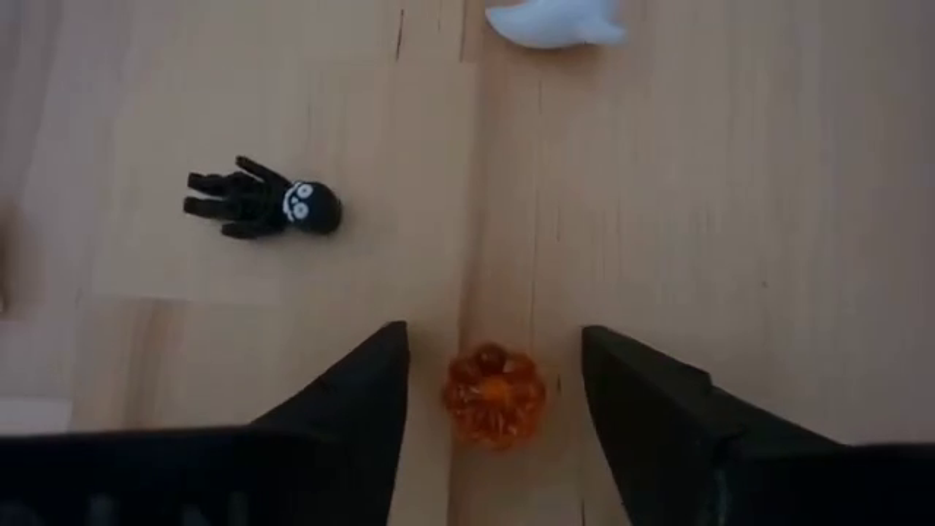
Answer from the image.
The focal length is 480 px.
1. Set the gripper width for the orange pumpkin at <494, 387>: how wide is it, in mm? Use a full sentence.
The orange pumpkin at <494, 387> has a width of 22 mm.
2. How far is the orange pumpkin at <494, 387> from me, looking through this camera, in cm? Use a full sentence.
The camera is separated from the orange pumpkin at <494, 387> by 10.5 cm.
